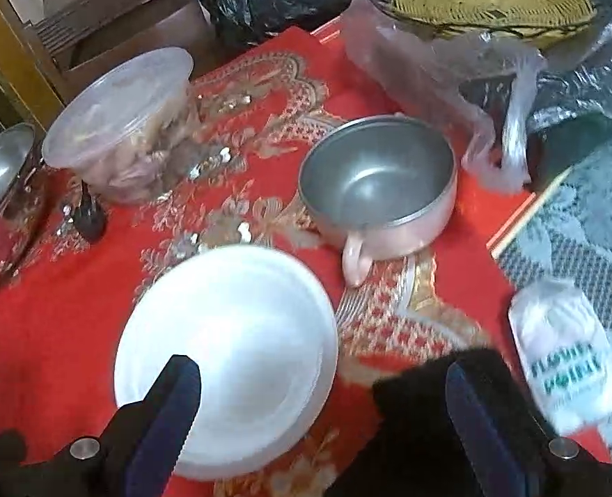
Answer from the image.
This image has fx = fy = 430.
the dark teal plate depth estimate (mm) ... no dark teal plate in this image
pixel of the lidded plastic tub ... <122, 124>
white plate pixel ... <233, 356>
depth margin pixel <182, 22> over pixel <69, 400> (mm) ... 495
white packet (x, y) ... <567, 356>
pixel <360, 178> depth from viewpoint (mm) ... 305
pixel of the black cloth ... <421, 481>
